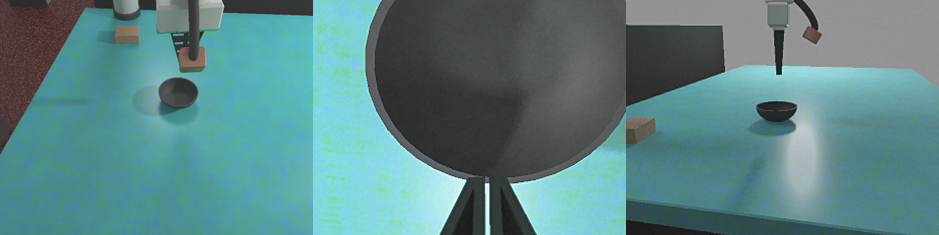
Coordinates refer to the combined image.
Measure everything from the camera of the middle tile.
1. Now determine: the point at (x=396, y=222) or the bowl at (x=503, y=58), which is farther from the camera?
point at (x=396, y=222)
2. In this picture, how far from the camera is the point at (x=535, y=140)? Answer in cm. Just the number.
17
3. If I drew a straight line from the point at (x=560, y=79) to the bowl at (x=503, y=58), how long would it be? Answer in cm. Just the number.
2
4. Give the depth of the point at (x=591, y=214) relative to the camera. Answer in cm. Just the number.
21
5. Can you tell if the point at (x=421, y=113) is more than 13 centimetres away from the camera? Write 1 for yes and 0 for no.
1
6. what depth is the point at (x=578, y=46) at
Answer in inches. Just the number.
6
